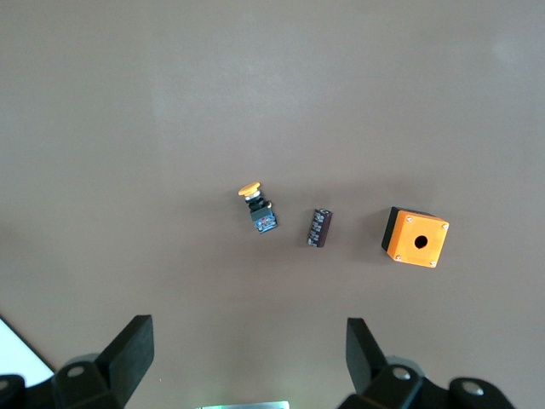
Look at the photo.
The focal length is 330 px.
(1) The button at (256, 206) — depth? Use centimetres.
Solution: 54.0 cm
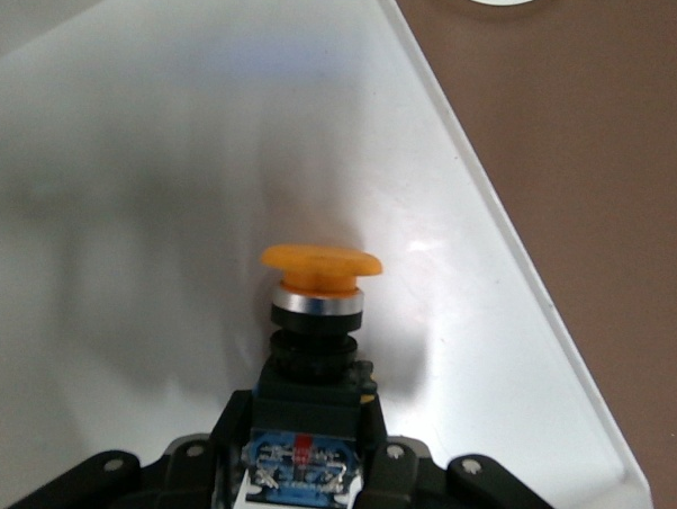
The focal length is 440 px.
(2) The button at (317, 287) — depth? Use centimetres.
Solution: 13.5 cm
